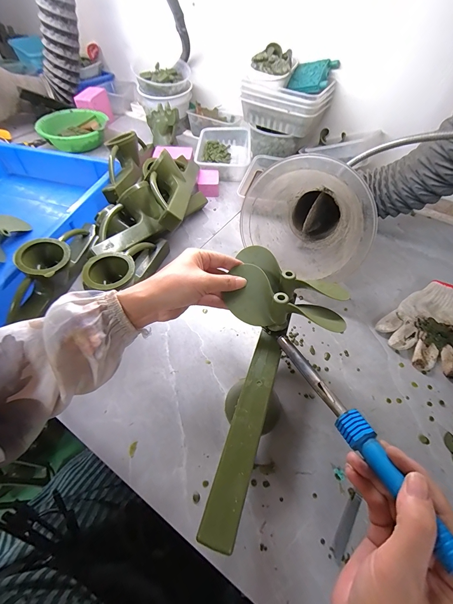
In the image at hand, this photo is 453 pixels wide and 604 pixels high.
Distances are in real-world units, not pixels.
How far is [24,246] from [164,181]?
28.4 cm

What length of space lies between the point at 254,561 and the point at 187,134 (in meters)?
1.061

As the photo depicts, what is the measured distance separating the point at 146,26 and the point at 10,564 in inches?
55.42

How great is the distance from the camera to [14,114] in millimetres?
902

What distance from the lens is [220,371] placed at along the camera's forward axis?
433 mm

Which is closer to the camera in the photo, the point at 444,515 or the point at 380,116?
the point at 444,515

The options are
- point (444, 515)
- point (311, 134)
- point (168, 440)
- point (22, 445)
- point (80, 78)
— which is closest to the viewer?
point (444, 515)

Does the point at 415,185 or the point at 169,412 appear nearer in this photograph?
the point at 169,412

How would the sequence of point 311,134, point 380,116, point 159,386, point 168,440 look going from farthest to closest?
1. point 311,134
2. point 380,116
3. point 159,386
4. point 168,440

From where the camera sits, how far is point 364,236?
0.425 meters

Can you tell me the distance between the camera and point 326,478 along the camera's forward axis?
0.349 metres

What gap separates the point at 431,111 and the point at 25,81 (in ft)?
3.655

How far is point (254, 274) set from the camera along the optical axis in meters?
0.363

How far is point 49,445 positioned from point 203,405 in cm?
93.9

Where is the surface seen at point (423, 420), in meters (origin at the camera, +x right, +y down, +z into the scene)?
(0.281, 0.169, 0.394)

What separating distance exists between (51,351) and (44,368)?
3.0 cm

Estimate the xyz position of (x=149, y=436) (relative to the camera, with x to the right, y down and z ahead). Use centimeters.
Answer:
(-10.5, 18.3, 37.6)

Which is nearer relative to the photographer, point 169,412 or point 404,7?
point 169,412

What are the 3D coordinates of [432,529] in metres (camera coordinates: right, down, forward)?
(0.130, 0.143, 0.173)

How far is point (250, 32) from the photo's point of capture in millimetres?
828

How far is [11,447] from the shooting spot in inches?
11.08

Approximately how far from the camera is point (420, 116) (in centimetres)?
65.0

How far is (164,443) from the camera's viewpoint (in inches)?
14.60
